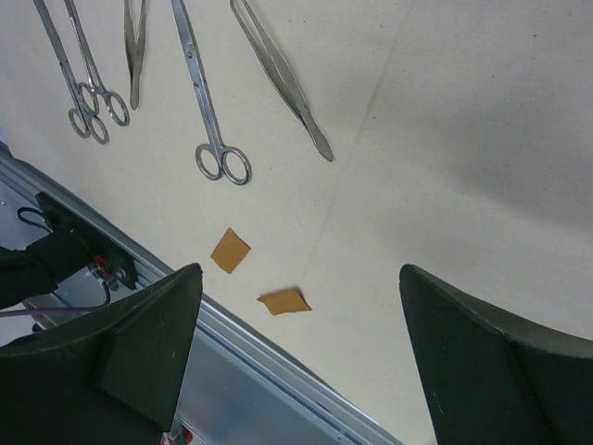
Operator: How far off is the point at <472, 158> from whoever took this picture? Spell it out.
Robot: One hundred sixty-four millimetres.
Operator: Could you check which is nearer to the camera, the point at <169, 394> or the point at <570, 227>?
Robot: The point at <169, 394>.
Operator: Has the point at <217, 221> got more than 700 millimetres of space between it and the camera? (Y/N)
Robot: N.
Operator: What's the camera depth reading for the point at <409, 401>? Spell it out.
Robot: Two hundred ninety-two millimetres.
Operator: What's the range from the camera to the point at <266, 253>? Spell it out.
Robot: Two hundred ninety-four millimetres.
